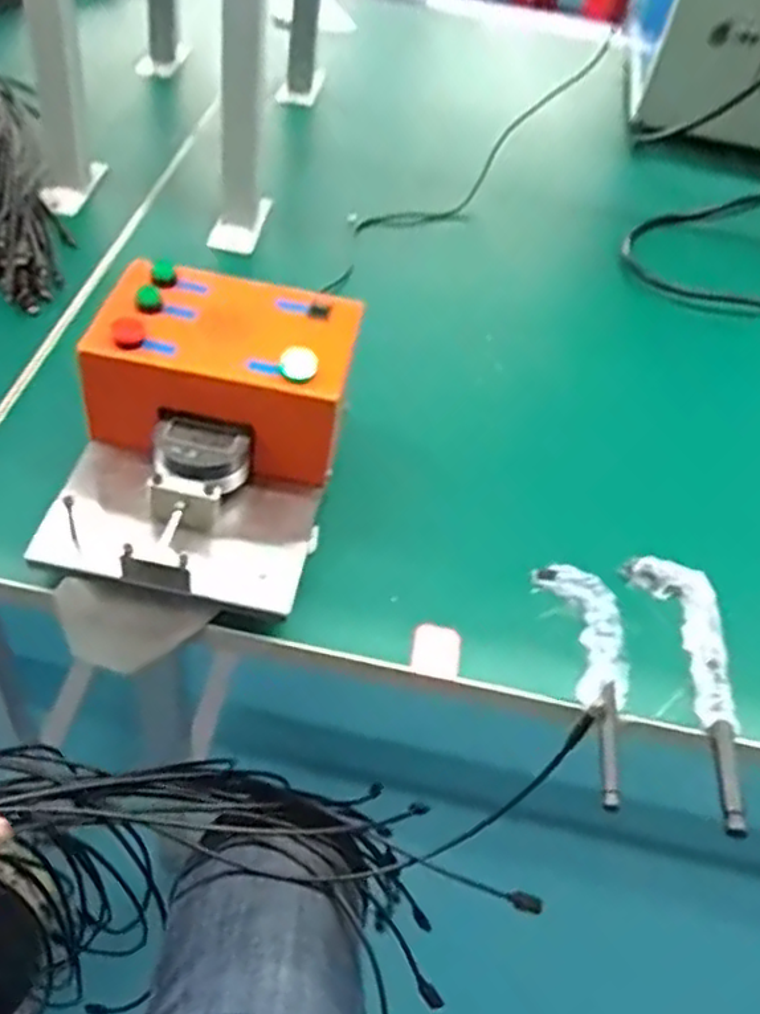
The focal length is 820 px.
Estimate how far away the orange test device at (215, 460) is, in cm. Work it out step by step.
Edge pixels: (238, 276), (167, 596)
True span ≈ 19.7 cm
Apparent span = √((238 − 167)² + (596 − 276)²) = 328 px
Distance from the camera = focal length × true span / apparent span = 820 × 19.7 / 328 = 49.2 cm
